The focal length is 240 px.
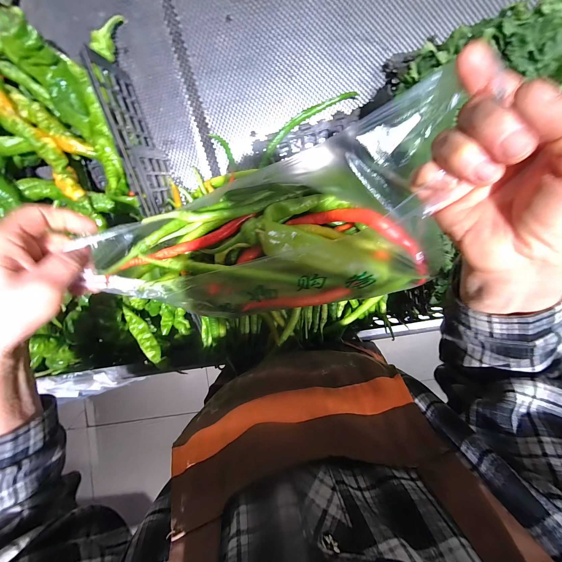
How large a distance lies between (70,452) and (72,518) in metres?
1.85

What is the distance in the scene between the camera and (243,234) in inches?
10.28

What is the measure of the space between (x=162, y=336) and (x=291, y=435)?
388 millimetres

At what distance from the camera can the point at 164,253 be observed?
274 millimetres

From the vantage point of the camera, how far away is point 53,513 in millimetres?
239

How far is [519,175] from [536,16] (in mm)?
282

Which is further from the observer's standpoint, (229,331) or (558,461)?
(229,331)

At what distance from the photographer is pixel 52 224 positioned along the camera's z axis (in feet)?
0.71

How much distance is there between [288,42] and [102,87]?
11.15 inches

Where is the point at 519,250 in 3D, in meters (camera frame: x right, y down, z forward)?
(0.147, -0.019, 0.146)

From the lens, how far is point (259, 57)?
1.253ft

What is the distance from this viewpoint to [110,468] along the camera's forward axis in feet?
5.21

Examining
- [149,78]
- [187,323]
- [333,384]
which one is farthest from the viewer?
[187,323]

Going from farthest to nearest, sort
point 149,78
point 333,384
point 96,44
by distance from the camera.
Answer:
point 149,78 → point 96,44 → point 333,384

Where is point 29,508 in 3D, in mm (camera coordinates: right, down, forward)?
(-226, 205, 213)

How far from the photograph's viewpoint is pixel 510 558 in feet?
0.47

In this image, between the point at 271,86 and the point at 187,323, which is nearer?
the point at 271,86

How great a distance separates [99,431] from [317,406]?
6.682 ft

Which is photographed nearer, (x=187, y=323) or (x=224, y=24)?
(x=224, y=24)

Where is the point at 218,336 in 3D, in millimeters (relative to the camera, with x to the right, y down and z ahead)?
(-116, 102, 437)

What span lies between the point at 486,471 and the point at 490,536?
4.6cm

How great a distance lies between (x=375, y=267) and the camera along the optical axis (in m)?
0.27

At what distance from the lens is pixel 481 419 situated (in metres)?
0.22
